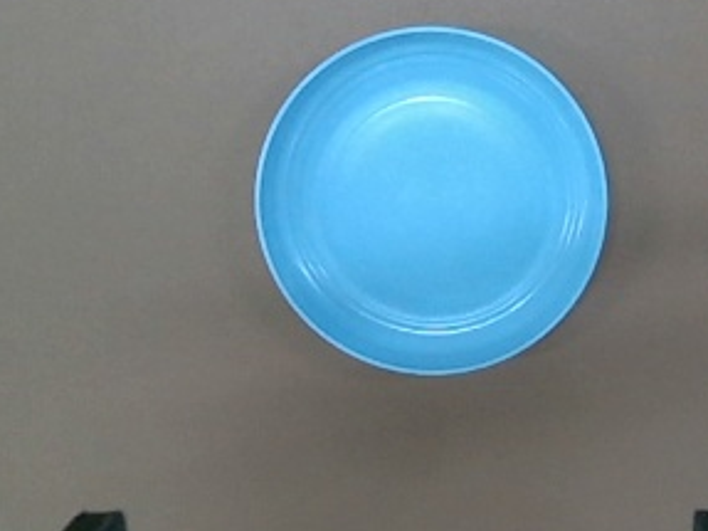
the blue plate camera distance (inches): 22
true width of the blue plate (inches): 8
